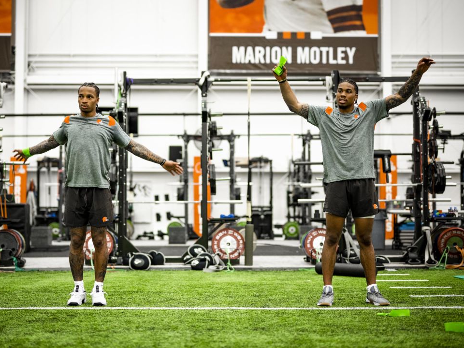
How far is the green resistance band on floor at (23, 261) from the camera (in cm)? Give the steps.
Edges: (14, 270), (36, 269)
Real size ≈ 22.1 cm
Size in the image = √((36 - 14)² + (270 - 269)²) = 22 px
Focal length ≈ 590 px
Depth = focal length × real size / size in the image = 590 × 22.1 / 22 = 592.7 cm
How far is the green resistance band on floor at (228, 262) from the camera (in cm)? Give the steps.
Edges: (226, 247), (231, 270)
Real size ≈ 24.3 cm
Size in the image = √((231 - 226)² + (270 - 247)²) = 24 px
Depth = focal length × real size / size in the image = 590 × 24.3 / 24 = 597.4 cm
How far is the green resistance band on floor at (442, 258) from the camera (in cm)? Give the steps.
Edges: (449, 246), (435, 268)
Real size ≈ 26.6 cm
Size in the image = √((449 - 435)² + (268 - 246)²) = 26 px
Depth = focal length × real size / size in the image = 590 × 26.6 / 26 = 603.6 cm
